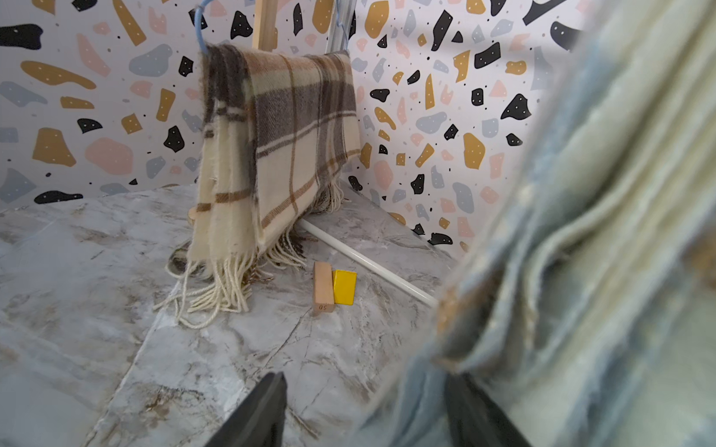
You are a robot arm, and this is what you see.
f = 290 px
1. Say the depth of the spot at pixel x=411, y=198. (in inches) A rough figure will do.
25 inches
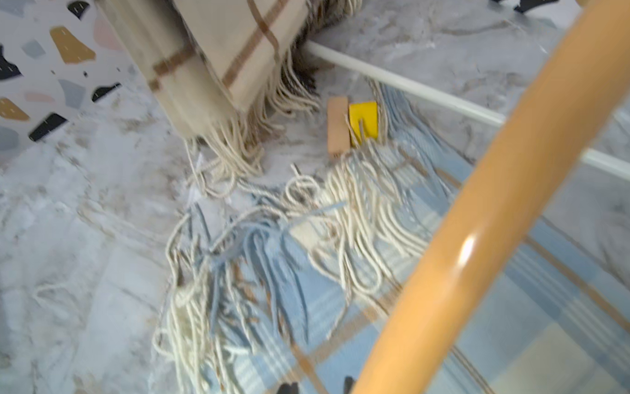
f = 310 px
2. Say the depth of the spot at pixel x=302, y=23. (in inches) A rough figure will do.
14 inches
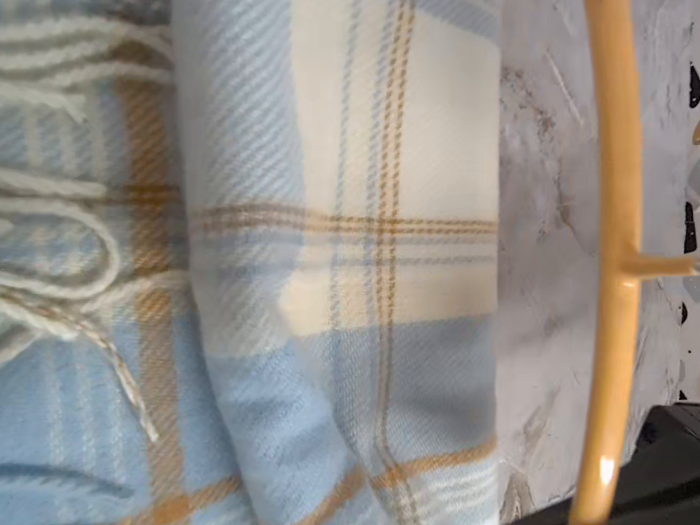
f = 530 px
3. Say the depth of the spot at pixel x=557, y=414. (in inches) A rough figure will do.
15 inches
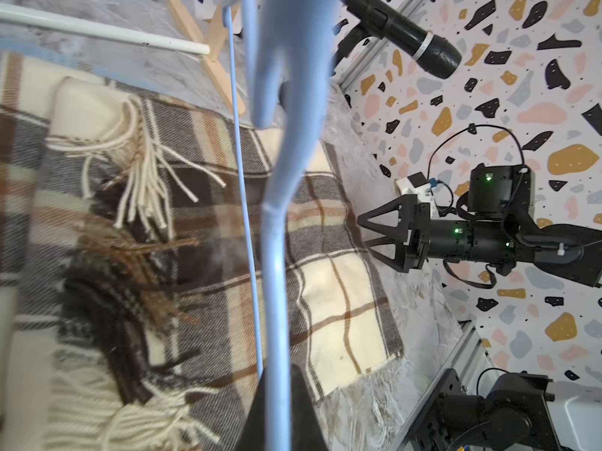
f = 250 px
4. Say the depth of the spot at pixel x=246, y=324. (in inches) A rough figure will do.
9 inches
